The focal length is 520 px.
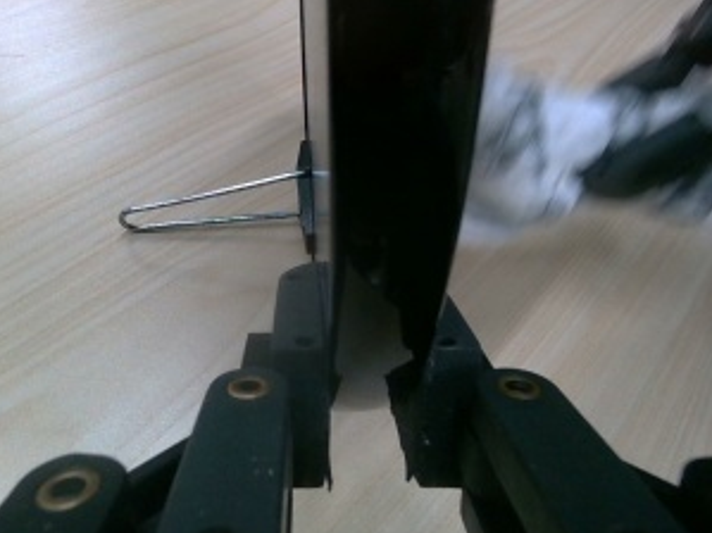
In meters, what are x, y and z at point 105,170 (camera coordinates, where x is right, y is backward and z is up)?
(-0.103, -0.203, 0.040)

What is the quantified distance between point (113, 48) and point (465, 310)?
0.205 m

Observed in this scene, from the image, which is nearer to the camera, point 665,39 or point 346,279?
point 346,279

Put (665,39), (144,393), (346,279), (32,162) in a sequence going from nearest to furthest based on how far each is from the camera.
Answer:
(346,279)
(144,393)
(32,162)
(665,39)

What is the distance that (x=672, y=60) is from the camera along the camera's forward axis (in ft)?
0.593

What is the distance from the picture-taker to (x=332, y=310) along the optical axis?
2.76 inches

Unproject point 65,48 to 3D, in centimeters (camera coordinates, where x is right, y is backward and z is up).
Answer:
(-13.8, -23.3, 10.4)

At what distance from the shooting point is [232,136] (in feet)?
0.754

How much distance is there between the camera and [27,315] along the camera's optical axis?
16.5cm

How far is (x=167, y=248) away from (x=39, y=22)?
0.147 meters

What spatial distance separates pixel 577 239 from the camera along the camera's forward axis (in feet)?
0.819

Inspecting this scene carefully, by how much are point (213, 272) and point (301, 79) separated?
122 mm

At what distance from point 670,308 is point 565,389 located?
74mm

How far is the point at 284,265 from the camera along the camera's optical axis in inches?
7.94

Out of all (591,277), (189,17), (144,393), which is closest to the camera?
(144,393)

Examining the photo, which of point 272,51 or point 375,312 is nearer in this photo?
point 375,312

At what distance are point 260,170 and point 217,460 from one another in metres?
0.181

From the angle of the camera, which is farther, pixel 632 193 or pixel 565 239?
pixel 565 239

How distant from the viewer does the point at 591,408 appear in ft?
0.668

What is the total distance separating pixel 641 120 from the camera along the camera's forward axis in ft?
0.562

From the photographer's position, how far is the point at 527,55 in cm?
32.2

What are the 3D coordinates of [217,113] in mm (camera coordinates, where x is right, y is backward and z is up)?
(-64, -236, 71)

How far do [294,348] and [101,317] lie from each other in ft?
0.404
